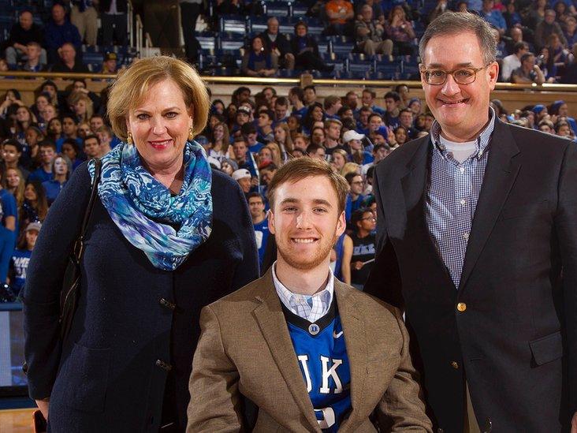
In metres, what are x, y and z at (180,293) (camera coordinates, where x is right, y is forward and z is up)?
(-0.30, 2.25, -0.21)

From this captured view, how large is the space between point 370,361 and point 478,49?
866 millimetres

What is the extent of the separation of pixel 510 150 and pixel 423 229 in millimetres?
321

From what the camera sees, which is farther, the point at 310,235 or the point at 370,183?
the point at 370,183

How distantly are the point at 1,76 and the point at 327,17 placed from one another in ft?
17.3

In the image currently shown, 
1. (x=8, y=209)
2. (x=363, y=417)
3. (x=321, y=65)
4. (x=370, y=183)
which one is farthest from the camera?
(x=321, y=65)

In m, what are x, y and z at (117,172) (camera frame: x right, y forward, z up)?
(-0.46, 2.20, 0.12)

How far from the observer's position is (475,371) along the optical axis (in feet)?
7.08

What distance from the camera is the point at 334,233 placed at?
7.30 feet

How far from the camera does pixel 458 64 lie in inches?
83.0

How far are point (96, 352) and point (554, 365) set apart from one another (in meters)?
1.23

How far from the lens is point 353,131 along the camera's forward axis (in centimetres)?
946

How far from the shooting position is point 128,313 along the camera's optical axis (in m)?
2.20

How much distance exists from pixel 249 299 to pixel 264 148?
615 cm

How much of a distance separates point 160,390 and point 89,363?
0.66 feet

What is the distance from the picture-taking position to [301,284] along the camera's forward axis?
2184 millimetres

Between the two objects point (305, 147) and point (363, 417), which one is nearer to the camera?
point (363, 417)

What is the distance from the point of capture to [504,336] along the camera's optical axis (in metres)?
2.13

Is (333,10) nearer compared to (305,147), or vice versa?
(305,147)

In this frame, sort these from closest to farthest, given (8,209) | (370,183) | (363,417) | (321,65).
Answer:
(363,417) → (8,209) → (370,183) → (321,65)

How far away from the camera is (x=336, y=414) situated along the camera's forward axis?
2.09m

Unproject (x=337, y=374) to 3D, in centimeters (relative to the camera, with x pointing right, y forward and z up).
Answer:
(13, 210, -41)

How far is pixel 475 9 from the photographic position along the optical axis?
13.4 m
